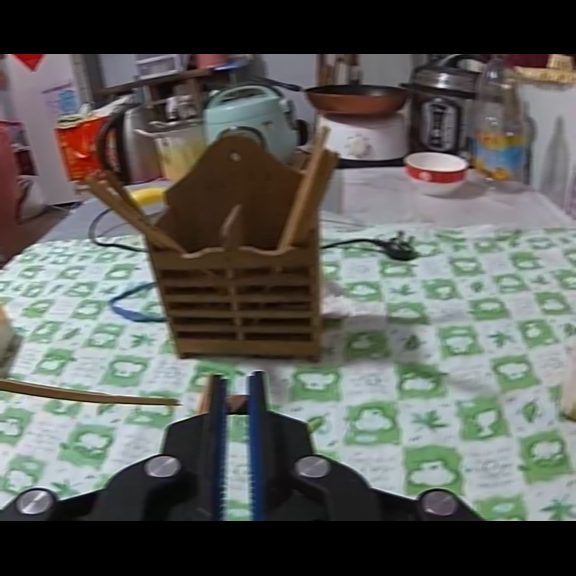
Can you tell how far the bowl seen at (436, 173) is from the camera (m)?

0.674 m

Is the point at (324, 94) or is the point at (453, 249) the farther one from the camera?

the point at (324, 94)

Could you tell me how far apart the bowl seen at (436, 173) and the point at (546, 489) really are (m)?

0.567 m

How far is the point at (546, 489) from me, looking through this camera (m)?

0.230 m

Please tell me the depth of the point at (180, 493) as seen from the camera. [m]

0.072 m

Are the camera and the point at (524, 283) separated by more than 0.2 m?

yes

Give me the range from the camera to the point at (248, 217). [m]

0.372 m

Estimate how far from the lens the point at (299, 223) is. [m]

0.300 m

